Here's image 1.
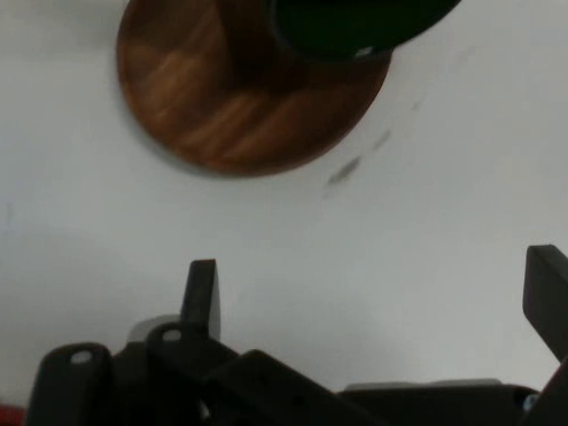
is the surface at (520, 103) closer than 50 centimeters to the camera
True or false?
true
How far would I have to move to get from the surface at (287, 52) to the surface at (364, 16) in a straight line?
7.2 centimeters
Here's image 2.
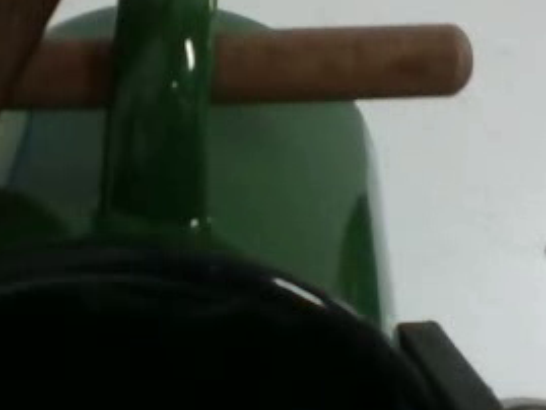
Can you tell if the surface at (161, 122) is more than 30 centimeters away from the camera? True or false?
false
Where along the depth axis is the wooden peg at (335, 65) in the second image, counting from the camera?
17.3 centimeters
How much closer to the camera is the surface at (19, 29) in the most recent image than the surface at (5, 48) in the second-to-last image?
22.1 centimeters
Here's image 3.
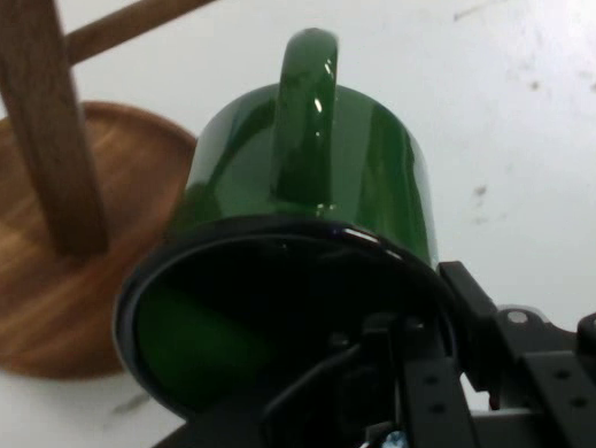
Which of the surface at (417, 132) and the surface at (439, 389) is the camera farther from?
the surface at (417, 132)
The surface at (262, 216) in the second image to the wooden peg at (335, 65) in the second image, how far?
2.5 centimeters
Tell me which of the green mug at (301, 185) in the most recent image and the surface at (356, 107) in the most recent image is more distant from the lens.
the surface at (356, 107) in the most recent image
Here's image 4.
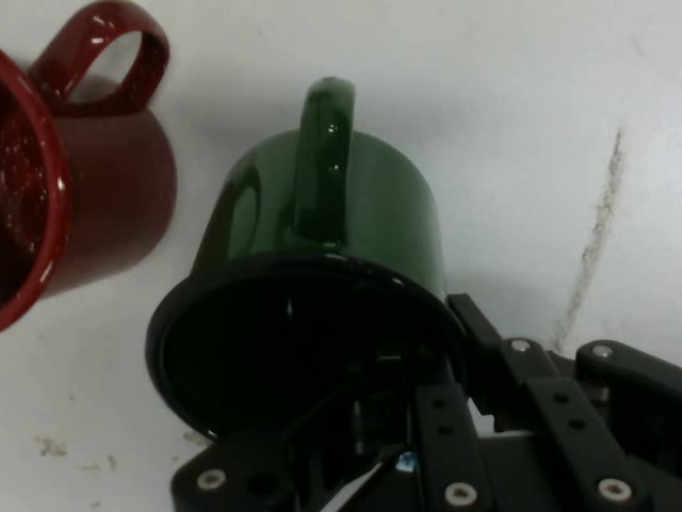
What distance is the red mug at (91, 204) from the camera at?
19.9 centimeters
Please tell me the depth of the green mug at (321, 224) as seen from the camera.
15.2 centimeters
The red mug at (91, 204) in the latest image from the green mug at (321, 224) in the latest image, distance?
8.7 centimeters
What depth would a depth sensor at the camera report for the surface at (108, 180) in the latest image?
21.1 centimeters
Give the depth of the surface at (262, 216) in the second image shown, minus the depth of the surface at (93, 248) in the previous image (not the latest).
-17.2 centimeters
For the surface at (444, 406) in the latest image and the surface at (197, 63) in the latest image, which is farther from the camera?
the surface at (197, 63) in the latest image
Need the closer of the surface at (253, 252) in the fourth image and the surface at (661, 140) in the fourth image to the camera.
the surface at (253, 252) in the fourth image
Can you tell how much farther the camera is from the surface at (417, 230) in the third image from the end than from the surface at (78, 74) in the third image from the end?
22.9 centimeters
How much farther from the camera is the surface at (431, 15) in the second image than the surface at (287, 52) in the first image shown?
11.3 centimeters
